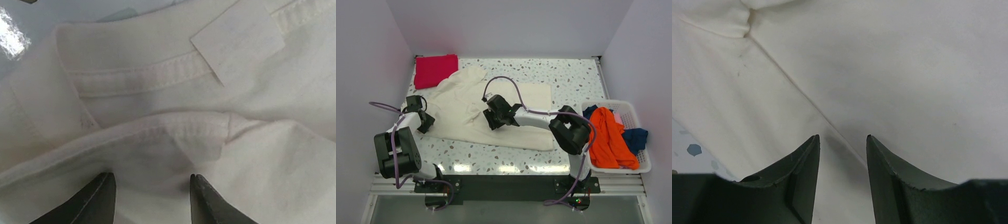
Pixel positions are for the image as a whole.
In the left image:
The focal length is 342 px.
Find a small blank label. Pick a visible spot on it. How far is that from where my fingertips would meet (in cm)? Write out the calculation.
Where the fingertips would meet: pixel (151, 181), depth: about 14.8 cm
Small blank label: pixel (237, 34), depth: about 13.6 cm
Ahead = object depth - fingertip depth = 13.6 - 14.8 = -1.2 cm
Right of the fingertips: about 3.5 cm
Down from the fingertips: about -6.0 cm
Distance = sqrt(ahead^2 + right^2 + down^2) = sqrt((-1.2)^2 + 3.5^2 + (-6.0)^2) = 7.0 cm
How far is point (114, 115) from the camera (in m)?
0.142
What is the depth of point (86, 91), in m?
0.136
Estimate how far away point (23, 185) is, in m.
0.141
